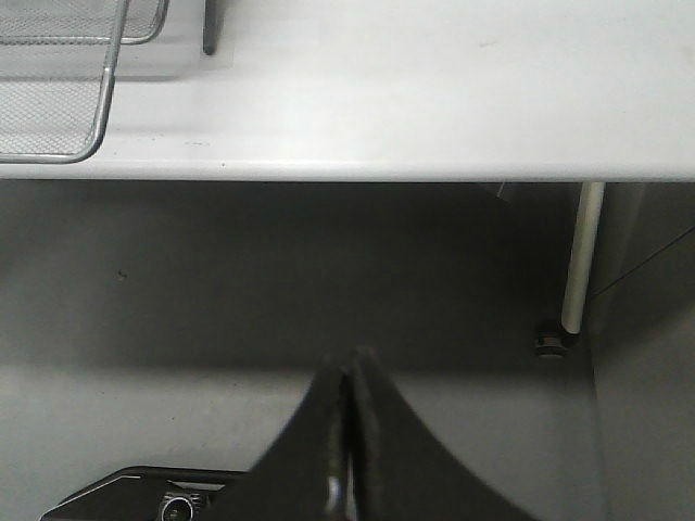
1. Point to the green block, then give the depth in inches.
green block not found
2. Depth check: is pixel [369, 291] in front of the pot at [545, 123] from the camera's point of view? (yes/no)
not visible
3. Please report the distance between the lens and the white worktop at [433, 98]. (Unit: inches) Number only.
18.1
